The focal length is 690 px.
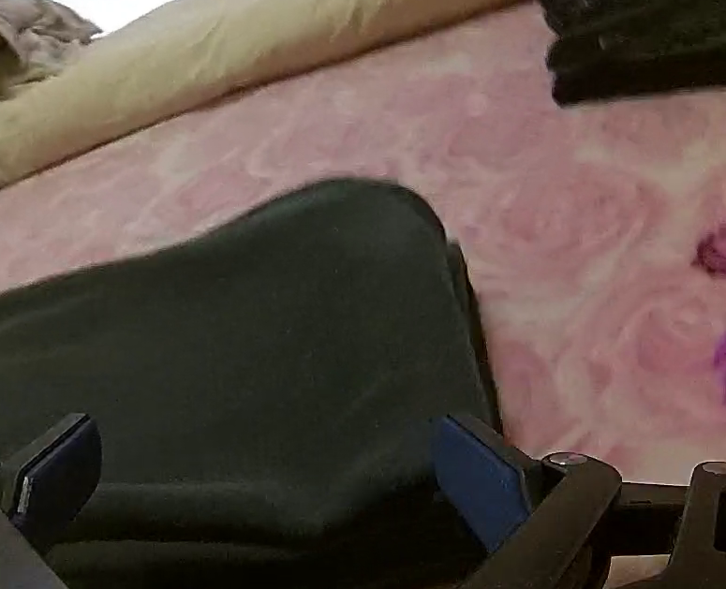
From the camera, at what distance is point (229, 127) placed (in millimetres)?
741

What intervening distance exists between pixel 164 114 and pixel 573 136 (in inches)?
22.21

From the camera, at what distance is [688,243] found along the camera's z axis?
322 mm

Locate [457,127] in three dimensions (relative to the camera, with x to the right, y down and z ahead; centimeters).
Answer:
(7.8, -13.2, 55.3)

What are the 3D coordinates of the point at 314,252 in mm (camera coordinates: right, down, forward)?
(-20, -18, 297)

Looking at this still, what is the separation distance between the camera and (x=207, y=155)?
69.0 cm

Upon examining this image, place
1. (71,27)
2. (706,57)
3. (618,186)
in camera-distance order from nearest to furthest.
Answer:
(618,186) → (706,57) → (71,27)

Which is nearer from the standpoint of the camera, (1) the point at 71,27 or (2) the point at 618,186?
(2) the point at 618,186

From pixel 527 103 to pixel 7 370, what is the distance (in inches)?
17.33

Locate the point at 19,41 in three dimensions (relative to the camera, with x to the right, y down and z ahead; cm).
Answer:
(-56.6, -42.4, 102.0)

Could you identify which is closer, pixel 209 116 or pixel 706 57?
pixel 706 57

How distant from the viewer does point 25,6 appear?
3.736ft

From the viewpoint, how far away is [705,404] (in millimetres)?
236

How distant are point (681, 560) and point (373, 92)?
0.67m

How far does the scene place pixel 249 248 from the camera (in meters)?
0.31

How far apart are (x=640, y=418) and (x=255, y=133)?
0.54 m

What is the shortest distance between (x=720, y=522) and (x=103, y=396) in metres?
0.24

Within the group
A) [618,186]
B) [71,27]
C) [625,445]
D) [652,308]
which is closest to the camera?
[625,445]

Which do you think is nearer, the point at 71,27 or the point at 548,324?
the point at 548,324

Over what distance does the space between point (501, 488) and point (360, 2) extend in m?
0.81

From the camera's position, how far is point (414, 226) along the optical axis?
11.41 inches

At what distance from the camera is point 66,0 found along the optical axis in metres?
1.76

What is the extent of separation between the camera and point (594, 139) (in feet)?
1.50
